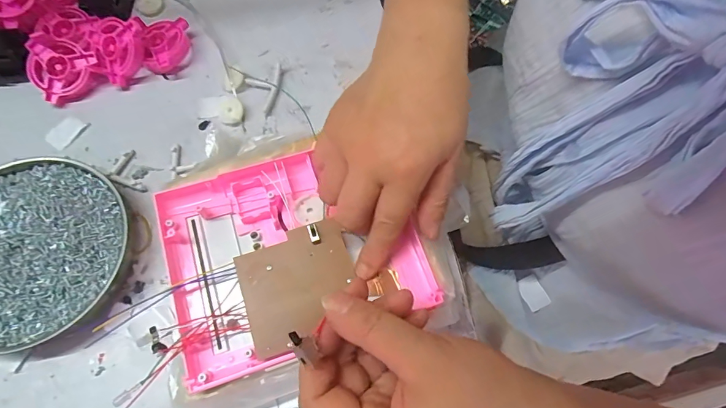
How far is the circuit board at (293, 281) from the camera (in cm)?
26.3
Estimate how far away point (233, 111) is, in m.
0.342
